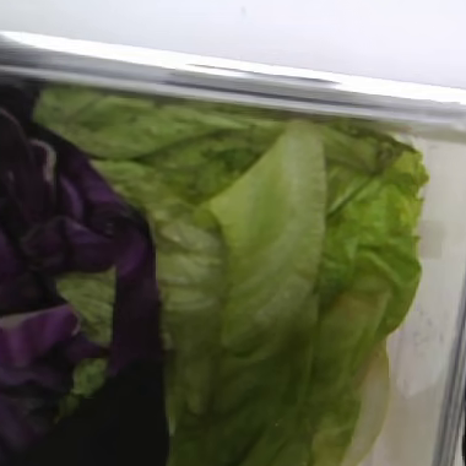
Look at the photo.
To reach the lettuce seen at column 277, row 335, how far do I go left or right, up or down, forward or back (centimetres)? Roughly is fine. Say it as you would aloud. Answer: Left by one centimetre, up by zero centimetres and forward by two centimetres
